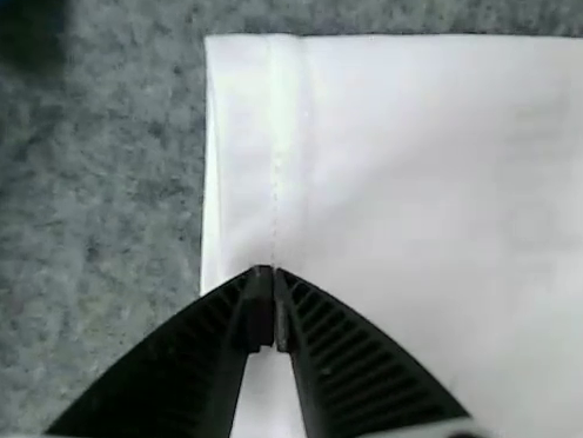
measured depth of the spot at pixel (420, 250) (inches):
5.1
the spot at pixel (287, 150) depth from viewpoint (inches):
4.8
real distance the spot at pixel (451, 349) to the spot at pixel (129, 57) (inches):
4.1
